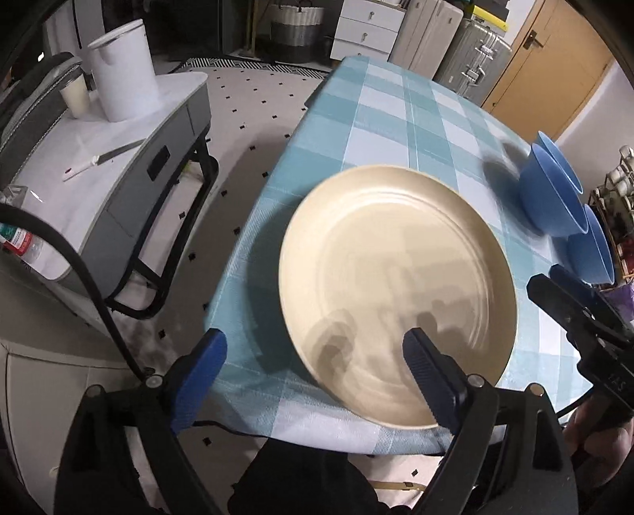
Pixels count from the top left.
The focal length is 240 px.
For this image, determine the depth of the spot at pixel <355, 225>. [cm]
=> Its depth is about 18.6 cm.
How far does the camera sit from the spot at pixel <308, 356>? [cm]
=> Around 13.0 cm.
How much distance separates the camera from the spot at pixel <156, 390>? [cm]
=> Roughly 6.0 cm.
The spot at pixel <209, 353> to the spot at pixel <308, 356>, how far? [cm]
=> They're about 5.9 cm apart.
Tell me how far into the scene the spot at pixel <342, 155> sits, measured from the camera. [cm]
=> 24.0 cm, roughly.
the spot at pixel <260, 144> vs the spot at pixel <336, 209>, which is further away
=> The spot at pixel <260, 144> lies farther out.
